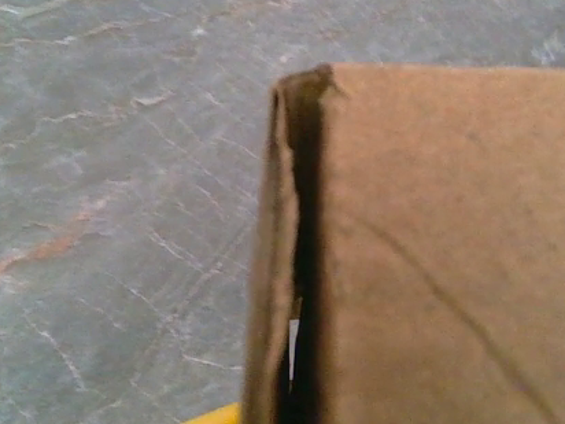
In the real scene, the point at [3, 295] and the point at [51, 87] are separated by 81 millimetres, point to point.
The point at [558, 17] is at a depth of 295 millimetres.
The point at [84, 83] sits 204 millimetres from the camera.
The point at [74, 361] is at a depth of 157 millimetres.
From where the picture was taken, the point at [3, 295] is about 161 millimetres away.
